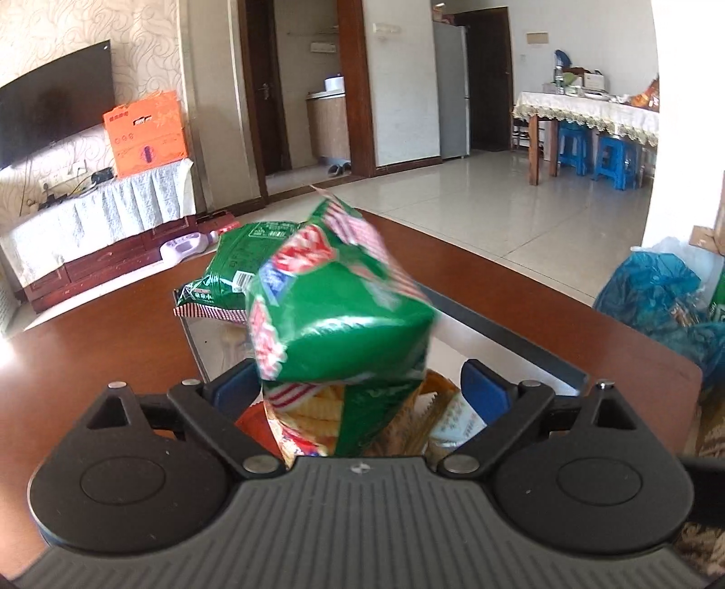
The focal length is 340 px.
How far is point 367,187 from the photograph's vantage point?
2.568 meters

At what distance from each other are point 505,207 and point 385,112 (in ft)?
4.713

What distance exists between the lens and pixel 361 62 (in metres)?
2.386

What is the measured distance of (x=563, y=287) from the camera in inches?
46.27

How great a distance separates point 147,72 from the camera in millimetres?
1506

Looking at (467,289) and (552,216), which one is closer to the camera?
(467,289)

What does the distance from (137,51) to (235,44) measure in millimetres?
684

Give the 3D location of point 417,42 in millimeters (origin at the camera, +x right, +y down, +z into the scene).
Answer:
(482, -2306, 2636)

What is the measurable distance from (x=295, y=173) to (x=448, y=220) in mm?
2093

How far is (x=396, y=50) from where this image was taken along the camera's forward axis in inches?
100.14

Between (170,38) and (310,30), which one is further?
(310,30)

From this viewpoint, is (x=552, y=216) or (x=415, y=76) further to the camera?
(x=415, y=76)

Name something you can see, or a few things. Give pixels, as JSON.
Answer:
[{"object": "blurred green chip bag", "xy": [340, 313]}, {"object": "grey box", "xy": [512, 335]}]

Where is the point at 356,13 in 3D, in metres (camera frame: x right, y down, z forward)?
(-0.087, -2.251, 2.175)

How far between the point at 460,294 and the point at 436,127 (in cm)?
331.1

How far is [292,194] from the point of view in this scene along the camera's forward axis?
2.536m

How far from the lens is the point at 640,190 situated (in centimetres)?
255.4

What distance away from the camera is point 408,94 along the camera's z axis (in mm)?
2792
